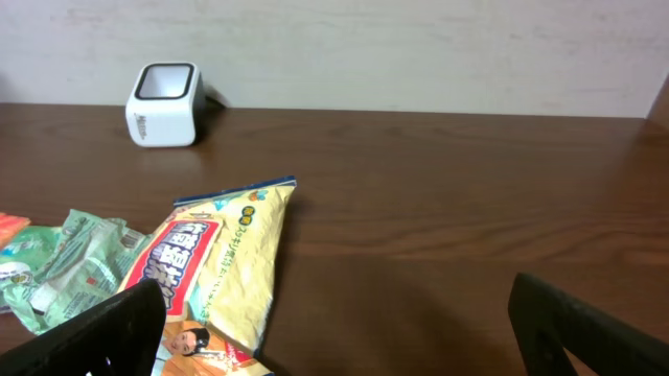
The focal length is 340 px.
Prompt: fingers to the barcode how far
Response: 26.5 cm, roughly.

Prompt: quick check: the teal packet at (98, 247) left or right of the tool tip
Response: From what I can see, left.

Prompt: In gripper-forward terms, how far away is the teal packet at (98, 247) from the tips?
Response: Approx. 14.8 cm.

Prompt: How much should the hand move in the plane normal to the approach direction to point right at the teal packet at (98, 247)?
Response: You'd move 18.4 cm to the left and 8.2 cm down.

